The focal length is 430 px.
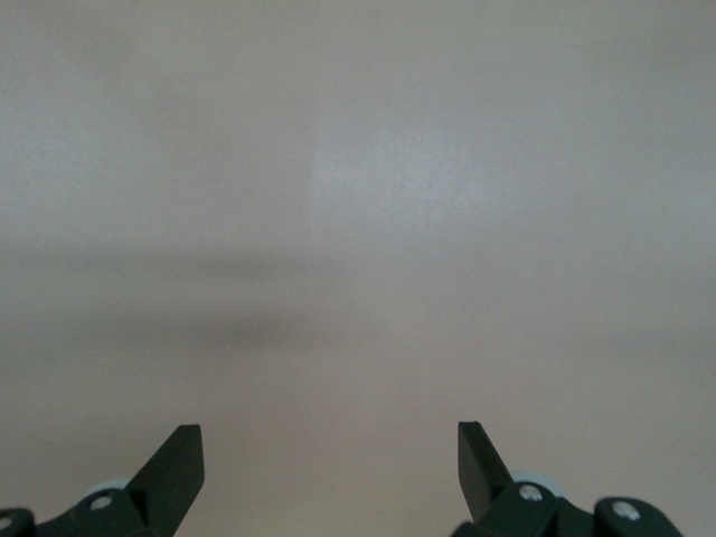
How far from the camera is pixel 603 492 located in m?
0.646

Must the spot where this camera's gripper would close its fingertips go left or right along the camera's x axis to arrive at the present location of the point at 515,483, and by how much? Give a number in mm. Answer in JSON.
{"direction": "right", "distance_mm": 50}

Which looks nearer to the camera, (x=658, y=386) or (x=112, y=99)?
(x=112, y=99)

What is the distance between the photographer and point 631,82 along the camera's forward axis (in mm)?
568

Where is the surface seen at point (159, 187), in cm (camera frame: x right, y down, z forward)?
(-25.4, -10.5, 54.3)

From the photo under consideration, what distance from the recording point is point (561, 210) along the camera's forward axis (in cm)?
58.4

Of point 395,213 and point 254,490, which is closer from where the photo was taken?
point 395,213

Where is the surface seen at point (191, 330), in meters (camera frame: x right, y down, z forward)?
(-0.223, 0.080, 0.571)

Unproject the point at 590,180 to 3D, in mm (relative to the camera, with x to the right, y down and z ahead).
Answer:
(310, -121, 581)

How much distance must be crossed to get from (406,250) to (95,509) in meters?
0.499

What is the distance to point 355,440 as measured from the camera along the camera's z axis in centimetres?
60.8

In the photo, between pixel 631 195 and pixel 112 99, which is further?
pixel 631 195

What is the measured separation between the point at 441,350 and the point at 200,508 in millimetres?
403

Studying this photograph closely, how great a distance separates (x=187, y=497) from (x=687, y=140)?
2.340ft

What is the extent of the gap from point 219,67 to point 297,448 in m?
0.510

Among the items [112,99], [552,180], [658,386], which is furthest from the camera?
[658,386]

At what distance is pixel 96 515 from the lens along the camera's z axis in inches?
3.88

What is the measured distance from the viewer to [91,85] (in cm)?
52.1

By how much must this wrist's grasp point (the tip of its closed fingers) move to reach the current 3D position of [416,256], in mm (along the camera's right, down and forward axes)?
(86, -78, 415)

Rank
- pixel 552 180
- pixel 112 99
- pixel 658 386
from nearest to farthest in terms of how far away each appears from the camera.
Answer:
pixel 112 99
pixel 552 180
pixel 658 386

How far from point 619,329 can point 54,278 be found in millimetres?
767

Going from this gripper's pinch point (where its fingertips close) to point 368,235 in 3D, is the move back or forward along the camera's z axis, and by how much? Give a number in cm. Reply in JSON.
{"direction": "forward", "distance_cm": 40.6}

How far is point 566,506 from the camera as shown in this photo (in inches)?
4.14

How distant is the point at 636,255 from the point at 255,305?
0.528m

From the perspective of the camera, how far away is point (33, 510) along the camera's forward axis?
0.589m

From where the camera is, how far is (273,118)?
0.541 metres

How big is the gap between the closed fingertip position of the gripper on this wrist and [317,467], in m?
0.498
